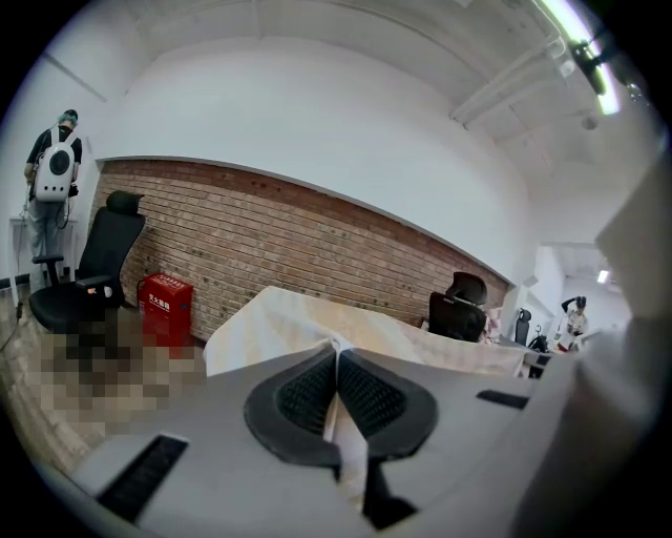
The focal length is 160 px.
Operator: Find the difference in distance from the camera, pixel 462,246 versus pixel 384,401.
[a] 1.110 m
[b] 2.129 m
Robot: a
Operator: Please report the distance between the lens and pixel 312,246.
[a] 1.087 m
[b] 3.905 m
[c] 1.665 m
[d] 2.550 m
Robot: a
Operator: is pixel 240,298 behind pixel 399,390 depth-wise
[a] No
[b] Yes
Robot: b
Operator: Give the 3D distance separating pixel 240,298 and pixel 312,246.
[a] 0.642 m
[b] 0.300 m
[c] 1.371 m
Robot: a
